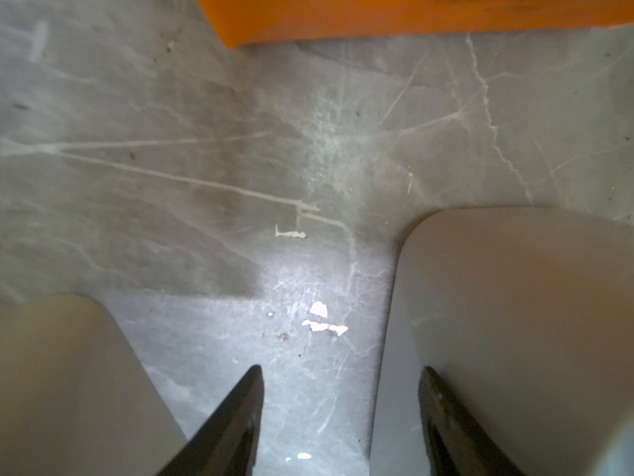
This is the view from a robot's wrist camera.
The spot at pixel (188, 100) lies at roughly 9.0 cm from the camera.
The range from the camera to the spot at pixel (373, 390) is 15.4 cm.
Between the spot at pixel (316, 46) and the spot at pixel (262, 246), the lens is nearest to the spot at pixel (316, 46).
From where the picture was taken, the spot at pixel (144, 160) is about 9.4 cm away.
The depth of the spot at pixel (377, 103) is 10.1 cm.
The estimated depth of the spot at pixel (101, 296) from the camera is 10.7 cm.
Going straight from the spot at pixel (188, 100) to the spot at pixel (144, 160) covers 2.4 cm.
